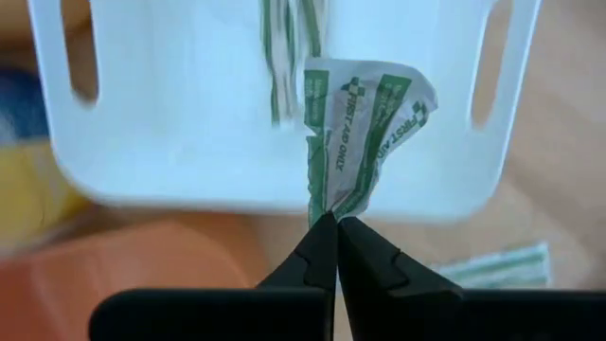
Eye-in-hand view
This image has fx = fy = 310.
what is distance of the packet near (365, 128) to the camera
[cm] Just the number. 10.5
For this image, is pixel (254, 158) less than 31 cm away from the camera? Yes
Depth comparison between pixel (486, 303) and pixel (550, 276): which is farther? pixel (550, 276)
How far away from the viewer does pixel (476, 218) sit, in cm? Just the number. 22.2
